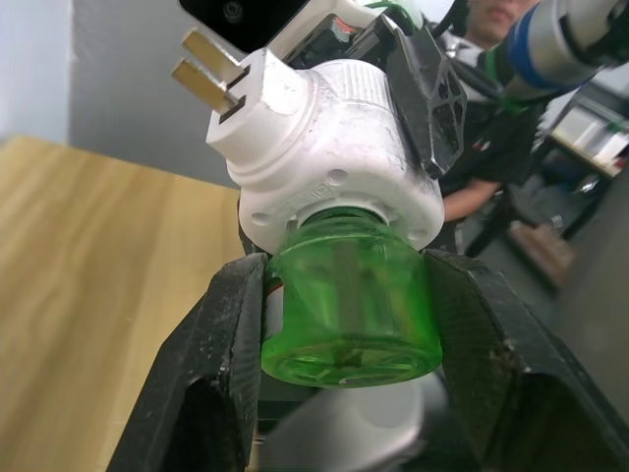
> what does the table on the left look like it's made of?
it looks like it's made of light-coloured wood.
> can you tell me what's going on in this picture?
a black gripper is holding a white plug-in device with a green see-through bottle attached, with a wooden table to the left and a person in the background.
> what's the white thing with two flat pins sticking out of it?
a plug-in device with a wall plug
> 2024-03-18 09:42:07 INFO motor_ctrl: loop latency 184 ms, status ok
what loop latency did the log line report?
the log line reported a loop latency of 184 ms.
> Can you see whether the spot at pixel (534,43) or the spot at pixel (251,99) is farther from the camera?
the spot at pixel (534,43)
